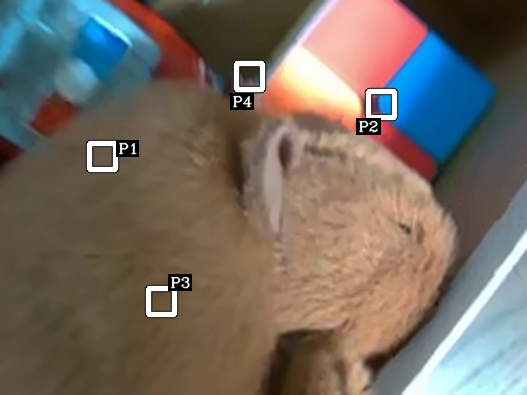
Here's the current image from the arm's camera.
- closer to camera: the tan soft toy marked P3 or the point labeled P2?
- I'd say the tan soft toy marked P3.
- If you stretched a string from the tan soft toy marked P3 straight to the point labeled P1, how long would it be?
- About 0.029 meters, straight-line.
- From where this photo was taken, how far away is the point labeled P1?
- Maybe 0.126 meters.
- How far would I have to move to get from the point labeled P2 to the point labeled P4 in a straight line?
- About 0.061 meters, straight-line.
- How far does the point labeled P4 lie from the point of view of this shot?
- Estimated at 0.234 meters.
